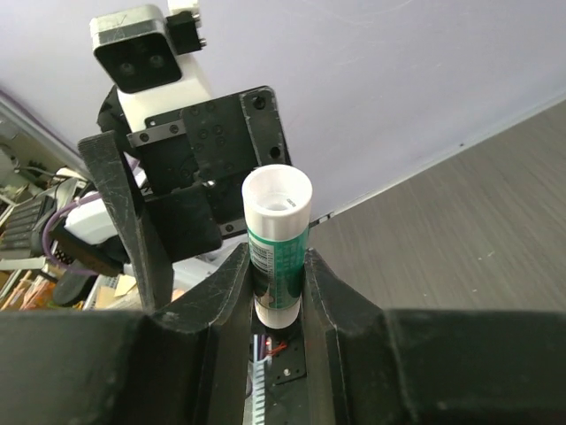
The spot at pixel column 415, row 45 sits 0.623 m from the camera.
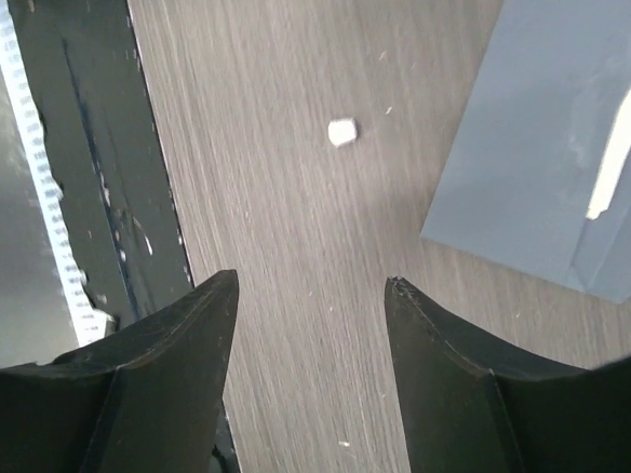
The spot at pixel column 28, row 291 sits 0.380 m from the camera.
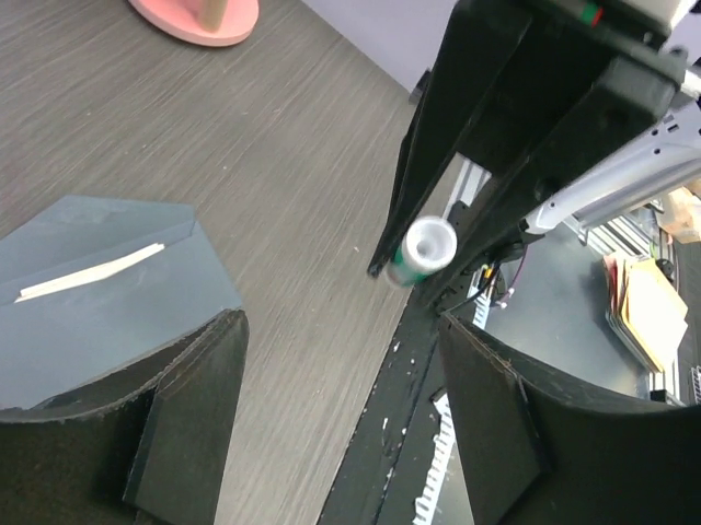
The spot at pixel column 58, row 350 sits 0.372 m from the camera.
